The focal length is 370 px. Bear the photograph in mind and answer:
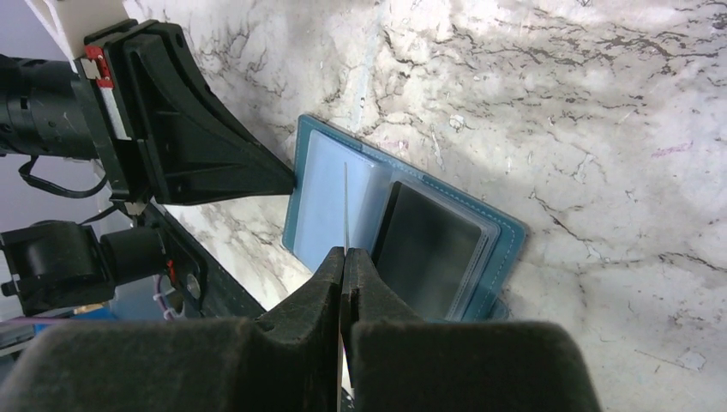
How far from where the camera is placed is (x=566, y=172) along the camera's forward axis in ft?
0.490

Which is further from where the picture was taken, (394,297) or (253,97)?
(253,97)

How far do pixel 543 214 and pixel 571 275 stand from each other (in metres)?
0.028

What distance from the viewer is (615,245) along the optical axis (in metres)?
0.143

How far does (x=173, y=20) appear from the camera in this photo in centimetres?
34.3

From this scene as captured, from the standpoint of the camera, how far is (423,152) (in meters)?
0.192

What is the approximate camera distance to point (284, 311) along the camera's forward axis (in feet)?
0.271

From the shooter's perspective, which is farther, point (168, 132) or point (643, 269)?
point (168, 132)

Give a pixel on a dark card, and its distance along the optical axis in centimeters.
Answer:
[428, 245], 18.8 centimeters

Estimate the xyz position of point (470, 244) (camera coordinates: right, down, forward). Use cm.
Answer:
(4.8, 1.6, 17.2)

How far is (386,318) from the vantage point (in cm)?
7.7

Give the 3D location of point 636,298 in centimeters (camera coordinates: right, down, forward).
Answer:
(10.4, 3.5, 14.2)

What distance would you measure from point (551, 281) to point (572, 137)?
0.062 metres

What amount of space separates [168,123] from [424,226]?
15.9 centimetres

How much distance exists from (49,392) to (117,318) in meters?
0.884

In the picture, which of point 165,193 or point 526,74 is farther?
point 165,193

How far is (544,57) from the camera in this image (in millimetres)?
146

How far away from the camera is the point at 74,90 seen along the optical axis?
0.597ft
